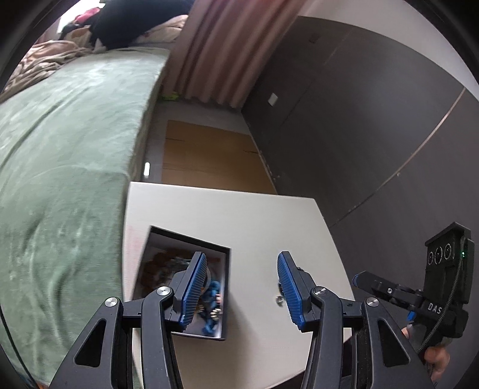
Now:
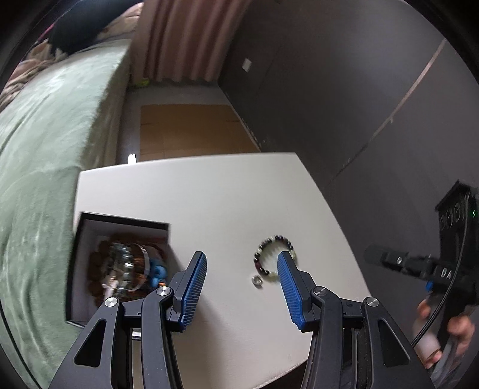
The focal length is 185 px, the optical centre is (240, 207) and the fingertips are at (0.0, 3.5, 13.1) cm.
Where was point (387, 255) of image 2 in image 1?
[378, 285]
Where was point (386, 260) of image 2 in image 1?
[377, 289]
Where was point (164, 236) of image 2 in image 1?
[218, 257]
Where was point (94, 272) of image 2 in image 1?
[147, 279]
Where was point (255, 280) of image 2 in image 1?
[277, 300]
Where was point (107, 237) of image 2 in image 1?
[163, 250]
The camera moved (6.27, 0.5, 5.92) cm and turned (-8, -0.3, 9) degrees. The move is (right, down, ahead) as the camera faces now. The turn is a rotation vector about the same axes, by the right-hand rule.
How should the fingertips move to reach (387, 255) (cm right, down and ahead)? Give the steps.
In image 1: (378, 285)
Lens distortion: too large to triangulate
Depth by eye ~ 12.3 cm
Right of the camera ~ 13.2 cm
Down from the camera ~ 4.3 cm
From the fingertips = (right, down, depth) - fingertips = (13.2, 4.3, 12.3) - (0.0, 3.5, 13.1) = (13.2, 0.8, -0.8) cm
If I closed now, would that point be between the fingertips? no
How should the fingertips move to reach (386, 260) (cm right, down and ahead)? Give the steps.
In image 1: (377, 289)
Lens distortion: too large to triangulate
Depth by eye ~ 12.3 cm
Right of the camera ~ 13.1 cm
Down from the camera ~ 4.7 cm
From the fingertips = (right, down, depth) - fingertips = (13.1, 4.7, 12.3) - (0.0, 3.5, 13.1) = (13.1, 1.2, -0.8) cm
If I closed now, would that point be between the fingertips? no
